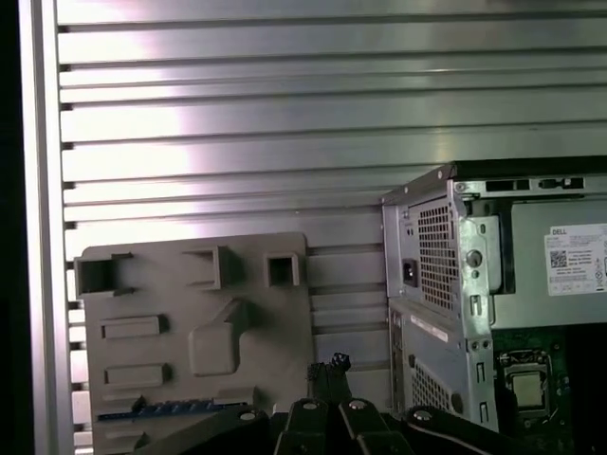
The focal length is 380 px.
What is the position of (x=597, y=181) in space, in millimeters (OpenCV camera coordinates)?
(176, -31, 222)

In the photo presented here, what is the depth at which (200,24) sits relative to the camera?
14.81 inches

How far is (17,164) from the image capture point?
377 millimetres

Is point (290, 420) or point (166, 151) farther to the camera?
point (166, 151)

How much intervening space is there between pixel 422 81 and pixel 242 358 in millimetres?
332

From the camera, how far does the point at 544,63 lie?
39.0 cm

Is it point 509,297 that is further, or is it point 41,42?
point 41,42

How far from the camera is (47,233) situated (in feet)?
1.208

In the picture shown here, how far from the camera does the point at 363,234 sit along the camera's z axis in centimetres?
37.8

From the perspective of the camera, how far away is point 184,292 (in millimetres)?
362

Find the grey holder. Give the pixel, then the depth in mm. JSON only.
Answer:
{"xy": [276, 332], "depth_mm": 367}

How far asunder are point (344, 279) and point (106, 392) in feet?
0.834

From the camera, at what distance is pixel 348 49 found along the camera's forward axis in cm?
38.1

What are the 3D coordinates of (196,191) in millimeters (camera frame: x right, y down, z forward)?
(-104, -40, 373)

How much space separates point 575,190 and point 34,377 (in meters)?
0.474

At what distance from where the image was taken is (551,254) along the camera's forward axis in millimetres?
229

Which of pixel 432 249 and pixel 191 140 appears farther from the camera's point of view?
pixel 191 140

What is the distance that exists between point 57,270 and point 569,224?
43.0 cm
